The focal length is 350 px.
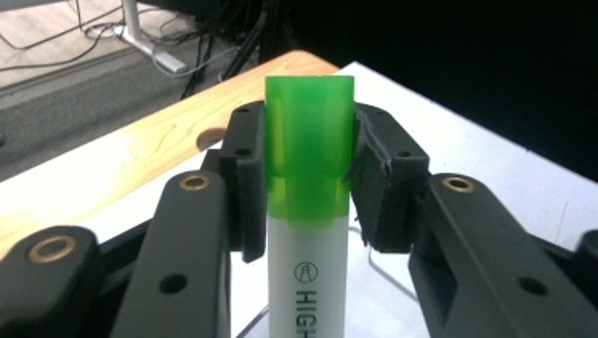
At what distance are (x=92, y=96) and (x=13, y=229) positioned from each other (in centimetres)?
125.9

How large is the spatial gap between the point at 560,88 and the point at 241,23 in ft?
4.362

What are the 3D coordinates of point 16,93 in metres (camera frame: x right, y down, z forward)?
(-1.075, -0.287, 1.254)

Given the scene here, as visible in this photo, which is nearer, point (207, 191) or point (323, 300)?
point (207, 191)

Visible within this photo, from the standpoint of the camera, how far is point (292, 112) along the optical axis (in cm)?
9.8

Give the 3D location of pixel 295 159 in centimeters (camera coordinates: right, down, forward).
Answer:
(-0.1, -0.3, 10.1)

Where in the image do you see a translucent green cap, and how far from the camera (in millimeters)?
(308,213), 105 millimeters

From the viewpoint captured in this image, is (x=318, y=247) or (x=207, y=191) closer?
(x=207, y=191)

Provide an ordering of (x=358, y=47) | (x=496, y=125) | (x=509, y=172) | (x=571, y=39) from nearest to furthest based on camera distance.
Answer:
1. (x=509, y=172)
2. (x=571, y=39)
3. (x=496, y=125)
4. (x=358, y=47)

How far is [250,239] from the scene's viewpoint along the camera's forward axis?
0.086 meters

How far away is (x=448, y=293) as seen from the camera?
7.4 centimetres

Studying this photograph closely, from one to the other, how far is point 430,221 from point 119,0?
233.8 centimetres

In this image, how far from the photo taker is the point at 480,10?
889mm

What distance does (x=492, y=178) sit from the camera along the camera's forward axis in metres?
0.380

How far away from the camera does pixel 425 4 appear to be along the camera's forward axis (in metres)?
0.973

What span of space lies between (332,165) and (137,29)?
1794 millimetres

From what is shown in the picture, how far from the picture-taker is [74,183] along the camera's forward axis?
0.303 metres

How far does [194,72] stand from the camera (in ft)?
5.079
